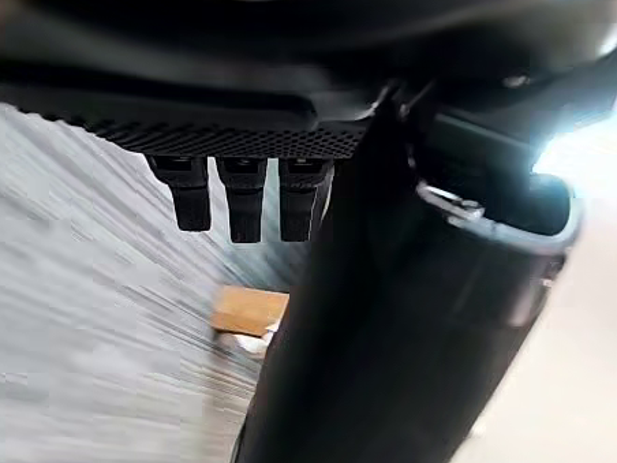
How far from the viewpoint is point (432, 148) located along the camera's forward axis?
2.45 inches

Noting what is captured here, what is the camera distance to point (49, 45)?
2.30 inches

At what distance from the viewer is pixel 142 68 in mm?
59

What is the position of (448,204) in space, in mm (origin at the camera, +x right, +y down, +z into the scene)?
(21, -4, 62)

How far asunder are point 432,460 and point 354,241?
0.040 meters

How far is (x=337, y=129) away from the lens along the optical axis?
0.071 meters

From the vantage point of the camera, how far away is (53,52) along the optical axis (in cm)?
5.9

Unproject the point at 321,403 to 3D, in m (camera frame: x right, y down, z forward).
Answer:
(0.002, 0.029, 0.070)

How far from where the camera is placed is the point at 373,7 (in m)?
0.056

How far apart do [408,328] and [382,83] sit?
0.036 meters

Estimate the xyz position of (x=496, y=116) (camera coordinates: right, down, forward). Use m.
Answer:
(0.027, -0.016, 0.061)

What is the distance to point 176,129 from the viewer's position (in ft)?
0.238

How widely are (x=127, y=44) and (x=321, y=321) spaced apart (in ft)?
0.169

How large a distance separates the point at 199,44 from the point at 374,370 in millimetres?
55

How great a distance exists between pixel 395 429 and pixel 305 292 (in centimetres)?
2.7

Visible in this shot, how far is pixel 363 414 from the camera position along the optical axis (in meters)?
0.068

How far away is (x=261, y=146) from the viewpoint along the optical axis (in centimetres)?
8.3

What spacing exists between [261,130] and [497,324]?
0.159 feet
